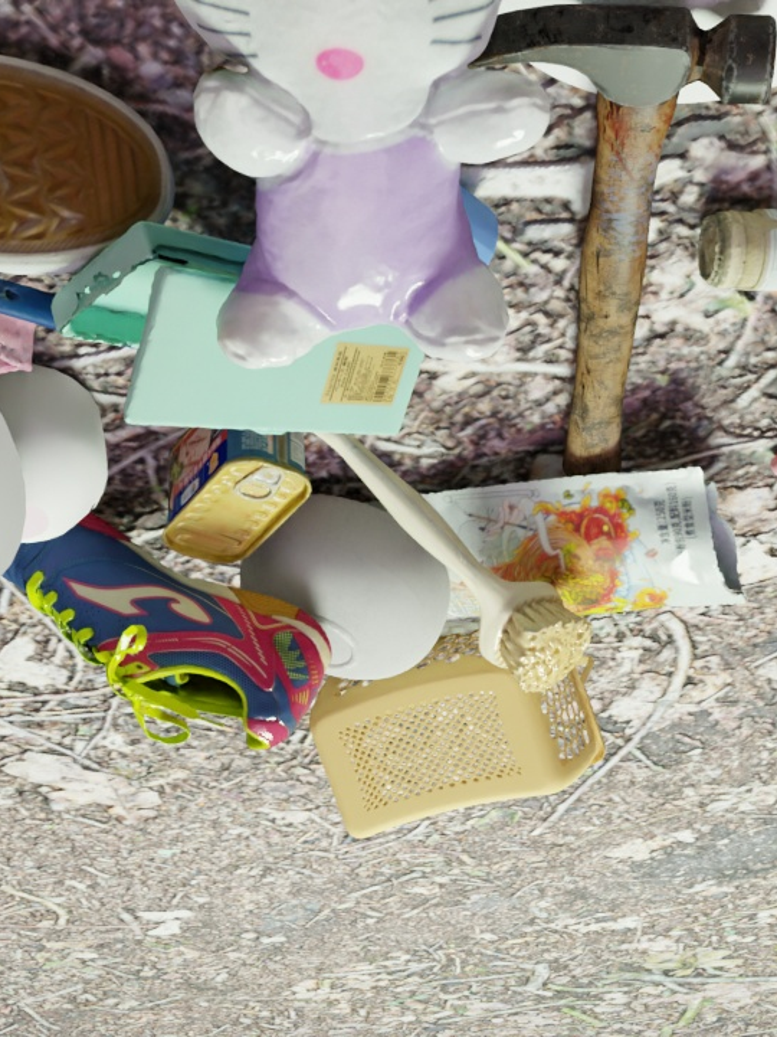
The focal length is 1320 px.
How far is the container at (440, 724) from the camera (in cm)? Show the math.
Endpoints: (318, 758), (587, 694)
Real span ~ 19.9 cm
Span in the image = sqrt((587 - 318)**2 + (758 - 694)**2) = 277 px
Distance = focal length * real span / span in the image = 1320 * 19.9 / 277 = 94.8 cm
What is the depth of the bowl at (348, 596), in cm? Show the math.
Endpoints: (287, 519), (424, 657)
Real span ~ 12.0 cm
Span in the image = sqrt((424 - 287)**2 + (657 - 519)**2) = 194 px
Distance = focal length * real span / span in the image = 1320 * 12.0 / 194 = 81.6 cm
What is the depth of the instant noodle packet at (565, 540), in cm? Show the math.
Endpoints: (425, 494), (742, 600)
Real span ~ 20.9 cm
Span in the image = sqrt((742 - 425)**2 + (600 - 494)**2) = 334 px
Distance = focal length * real span / span in the image = 1320 * 20.9 / 334 = 82.6 cm
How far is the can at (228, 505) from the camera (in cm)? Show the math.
Endpoints: (169, 493), (311, 493)
Real span ~ 7.9 cm
Span in the image = 311 - 169 = 142 px
Distance = focal length * real span / span in the image = 1320 * 7.9 / 142 = 73.4 cm
